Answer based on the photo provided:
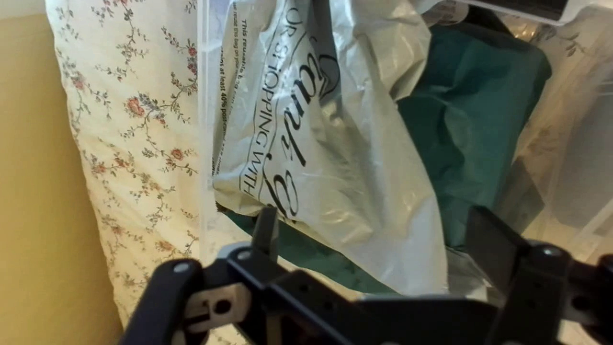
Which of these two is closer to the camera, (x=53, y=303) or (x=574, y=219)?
(x=574, y=219)

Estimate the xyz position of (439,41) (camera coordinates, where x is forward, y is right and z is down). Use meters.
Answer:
(0.268, 0.099, -0.102)

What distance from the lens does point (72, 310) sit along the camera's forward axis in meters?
1.029

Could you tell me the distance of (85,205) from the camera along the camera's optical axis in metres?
0.939

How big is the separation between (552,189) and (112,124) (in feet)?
2.508

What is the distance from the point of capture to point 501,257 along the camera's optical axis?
0.432 ft

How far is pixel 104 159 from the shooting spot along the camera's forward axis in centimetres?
71.0

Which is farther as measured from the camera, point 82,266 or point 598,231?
point 82,266

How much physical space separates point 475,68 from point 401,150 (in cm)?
9.7

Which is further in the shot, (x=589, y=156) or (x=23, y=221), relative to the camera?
(x=23, y=221)

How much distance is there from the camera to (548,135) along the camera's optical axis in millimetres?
517

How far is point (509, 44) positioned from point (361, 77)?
0.146 metres

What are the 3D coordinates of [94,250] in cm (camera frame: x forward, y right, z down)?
(102.0, -62.3, 21.9)

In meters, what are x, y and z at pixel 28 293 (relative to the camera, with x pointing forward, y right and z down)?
(0.870, -0.694, 0.293)

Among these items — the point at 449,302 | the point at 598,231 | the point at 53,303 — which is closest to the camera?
the point at 449,302

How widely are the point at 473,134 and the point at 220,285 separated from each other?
21.6cm

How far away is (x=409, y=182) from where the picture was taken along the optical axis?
0.760 feet

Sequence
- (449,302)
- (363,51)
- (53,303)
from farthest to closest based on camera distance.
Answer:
(53,303)
(363,51)
(449,302)

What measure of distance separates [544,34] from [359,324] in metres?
0.524

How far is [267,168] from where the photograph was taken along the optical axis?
28.9cm

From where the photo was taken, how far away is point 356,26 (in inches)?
8.89

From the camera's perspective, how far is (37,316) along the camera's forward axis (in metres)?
0.921

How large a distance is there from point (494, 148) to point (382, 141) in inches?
3.91
